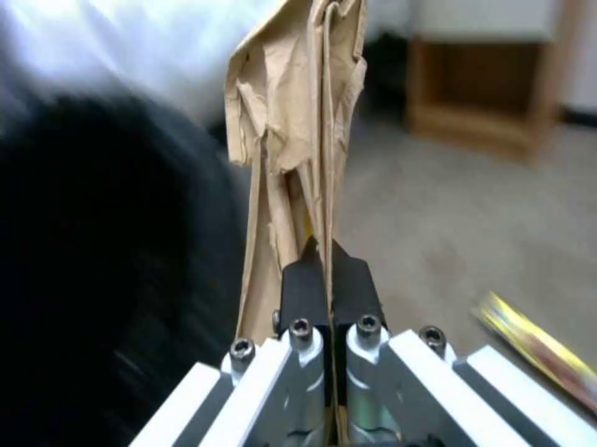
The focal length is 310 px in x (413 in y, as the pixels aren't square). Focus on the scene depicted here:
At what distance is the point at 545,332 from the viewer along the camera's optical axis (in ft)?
1.600

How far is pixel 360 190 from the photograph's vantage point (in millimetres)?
922

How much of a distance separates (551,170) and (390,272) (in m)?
0.591

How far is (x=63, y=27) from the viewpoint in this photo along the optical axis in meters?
0.433

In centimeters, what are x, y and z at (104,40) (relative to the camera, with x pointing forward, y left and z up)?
(46.7, 29.8, 20.7)

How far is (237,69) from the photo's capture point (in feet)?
0.510

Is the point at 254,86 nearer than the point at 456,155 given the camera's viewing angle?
Yes

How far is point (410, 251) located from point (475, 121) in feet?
1.761

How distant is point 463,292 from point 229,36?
592 mm

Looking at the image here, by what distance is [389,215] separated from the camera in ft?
2.676

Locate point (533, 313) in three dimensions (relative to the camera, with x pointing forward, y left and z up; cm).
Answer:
(54.3, -41.9, -12.6)

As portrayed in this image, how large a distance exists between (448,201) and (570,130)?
574 mm

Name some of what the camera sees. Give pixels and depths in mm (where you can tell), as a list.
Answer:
- dark bin [94,260]
- tan paper [292,130]: 142 mm

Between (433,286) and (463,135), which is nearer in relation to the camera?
(433,286)

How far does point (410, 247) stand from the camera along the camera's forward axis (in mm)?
712

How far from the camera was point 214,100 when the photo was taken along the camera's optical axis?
631 millimetres

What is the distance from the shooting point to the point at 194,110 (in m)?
0.603
